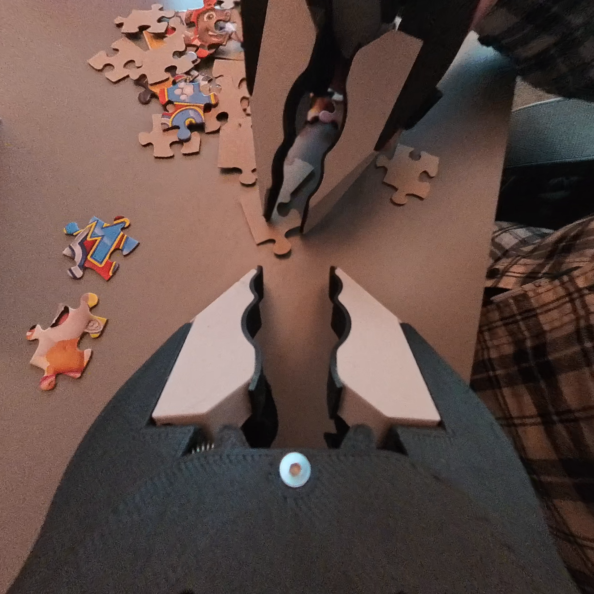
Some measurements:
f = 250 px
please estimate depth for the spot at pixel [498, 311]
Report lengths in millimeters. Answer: about 230 mm
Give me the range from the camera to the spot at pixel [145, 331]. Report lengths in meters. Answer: about 0.157 m
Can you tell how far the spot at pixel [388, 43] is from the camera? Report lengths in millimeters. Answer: about 104 mm
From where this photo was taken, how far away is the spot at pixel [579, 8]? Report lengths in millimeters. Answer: about 157 mm
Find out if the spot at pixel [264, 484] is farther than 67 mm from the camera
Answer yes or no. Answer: no
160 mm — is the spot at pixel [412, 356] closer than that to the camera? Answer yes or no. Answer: yes
